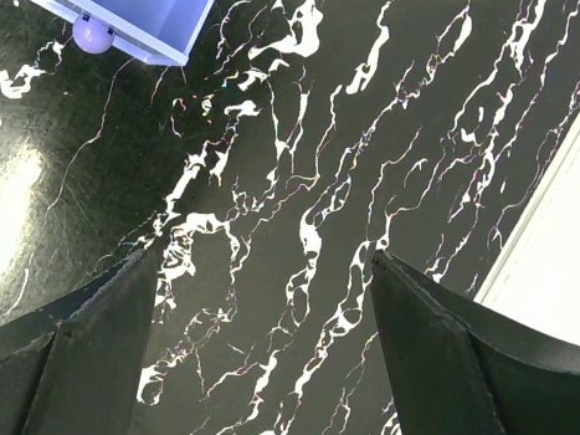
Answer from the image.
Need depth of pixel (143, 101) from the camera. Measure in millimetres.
278
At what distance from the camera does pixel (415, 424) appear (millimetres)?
112
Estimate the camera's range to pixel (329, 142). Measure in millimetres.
336
